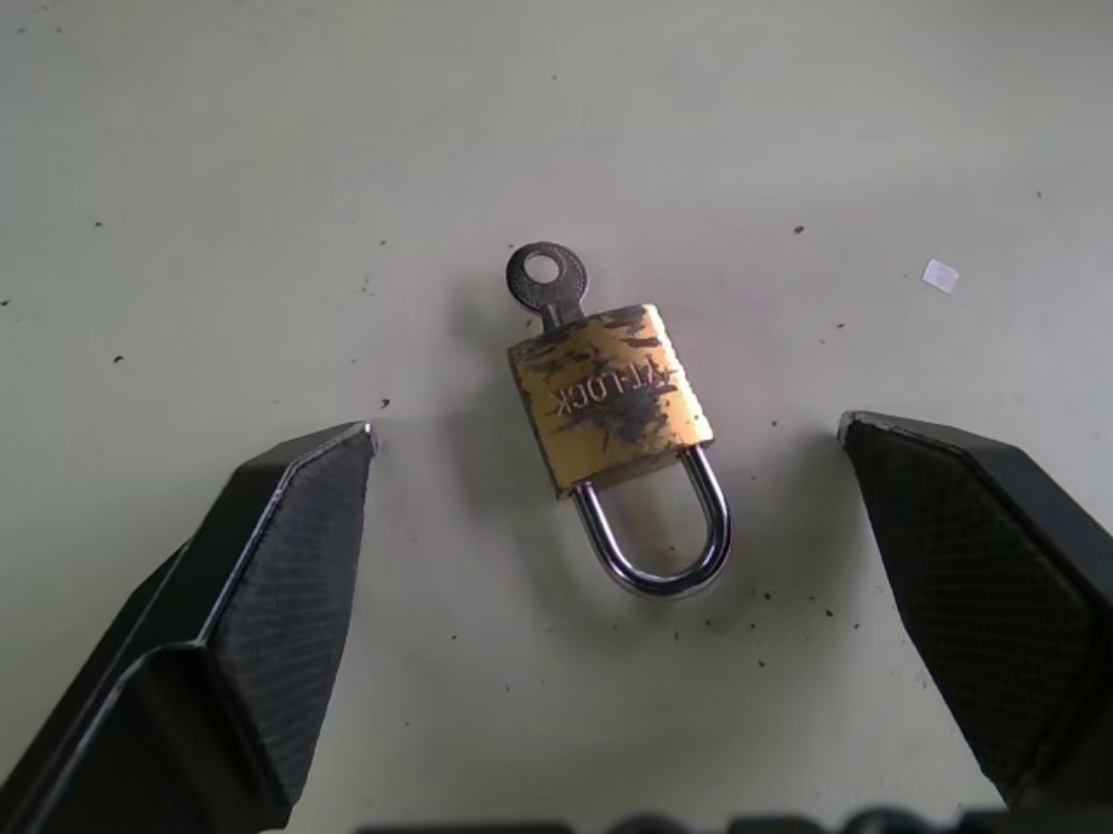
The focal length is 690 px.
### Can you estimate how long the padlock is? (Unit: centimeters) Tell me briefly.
Best guess, 5.9 centimeters.

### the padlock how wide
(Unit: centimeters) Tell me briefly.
I'd say 2.3 centimeters.

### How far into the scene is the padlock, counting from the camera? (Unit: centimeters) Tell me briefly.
Roughly 9.7 centimeters from the viewpoint.

